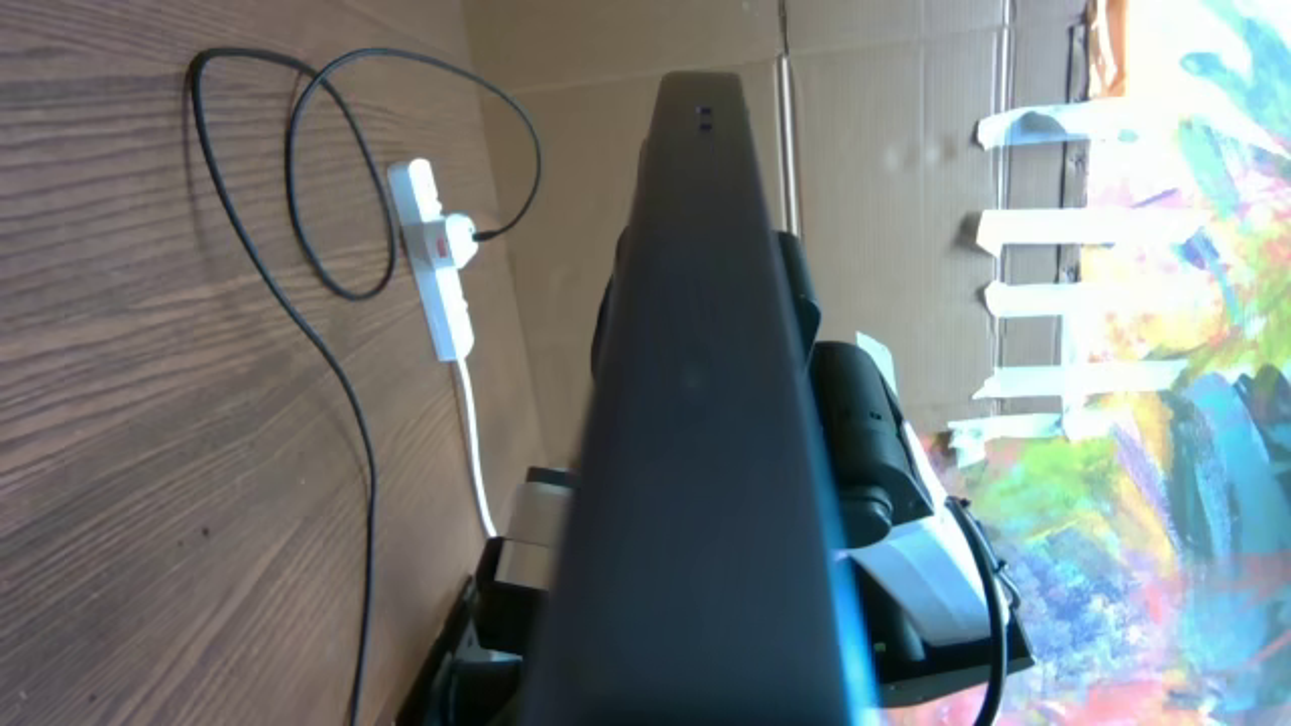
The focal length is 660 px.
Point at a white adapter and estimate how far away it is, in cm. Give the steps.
Location: (440, 243)
Opposite edges: (419, 160), (471, 348)
Span in pixels = √((471 - 419)² + (348 - 160)²) = 195 px
Physical span ≈ 20.2 cm
Depth = focal length × physical span / span in pixels = 660 × 20.2 / 195 = 68.4 cm
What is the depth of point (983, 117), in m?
0.928
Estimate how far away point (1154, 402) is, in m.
1.052
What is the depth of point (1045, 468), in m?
1.091
